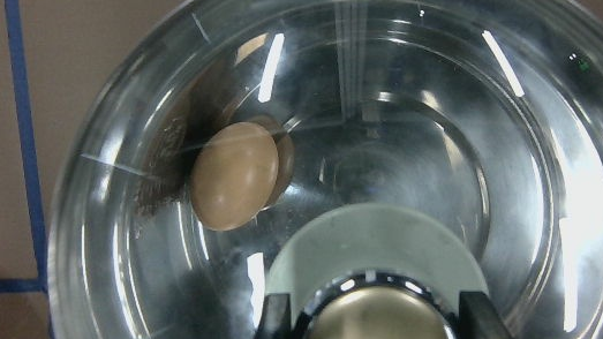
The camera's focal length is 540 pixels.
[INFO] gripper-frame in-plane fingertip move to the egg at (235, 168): left 0.062 metres, up 0.026 metres
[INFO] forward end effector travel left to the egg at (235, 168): 0.112 metres
